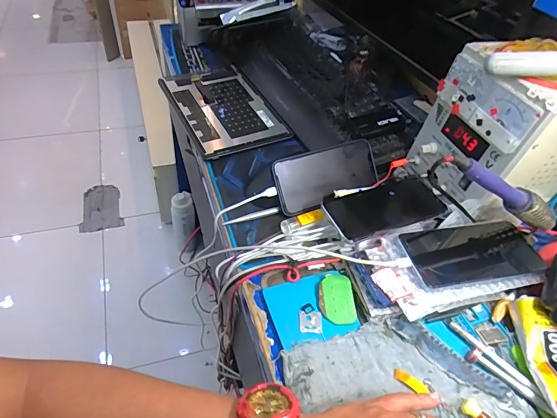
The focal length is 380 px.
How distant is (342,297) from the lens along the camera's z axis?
17.80 inches

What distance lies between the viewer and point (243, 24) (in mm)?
838

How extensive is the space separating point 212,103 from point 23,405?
1.806 ft

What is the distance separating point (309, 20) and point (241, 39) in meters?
0.262

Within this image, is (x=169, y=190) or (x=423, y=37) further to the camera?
(x=169, y=190)

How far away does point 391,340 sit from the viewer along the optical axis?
0.431m

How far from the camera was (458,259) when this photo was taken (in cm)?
53.5

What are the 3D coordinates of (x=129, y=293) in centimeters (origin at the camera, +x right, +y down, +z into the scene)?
(-64.6, 36.9, 161.8)

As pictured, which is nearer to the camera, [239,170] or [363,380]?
[363,380]

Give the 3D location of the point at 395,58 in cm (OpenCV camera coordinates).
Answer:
(24.9, -32.4, 84.1)

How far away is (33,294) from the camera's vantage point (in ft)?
5.074

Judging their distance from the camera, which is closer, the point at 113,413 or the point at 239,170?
the point at 113,413

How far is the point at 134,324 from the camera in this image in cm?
165.1

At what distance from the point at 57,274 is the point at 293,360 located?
1.495 meters

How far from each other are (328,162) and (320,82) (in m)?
0.262

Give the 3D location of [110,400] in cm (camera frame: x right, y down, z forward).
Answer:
(-13.9, 15.9, 30.8)

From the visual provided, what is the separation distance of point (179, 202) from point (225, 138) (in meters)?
0.715

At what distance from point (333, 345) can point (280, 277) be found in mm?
103

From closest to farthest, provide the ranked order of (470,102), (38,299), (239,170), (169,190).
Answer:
(470,102) < (239,170) < (169,190) < (38,299)

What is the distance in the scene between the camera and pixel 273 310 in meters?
0.438

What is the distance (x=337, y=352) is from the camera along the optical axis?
0.413m

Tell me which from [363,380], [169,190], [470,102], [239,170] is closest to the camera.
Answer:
[363,380]

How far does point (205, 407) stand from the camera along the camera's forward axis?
0.314 meters
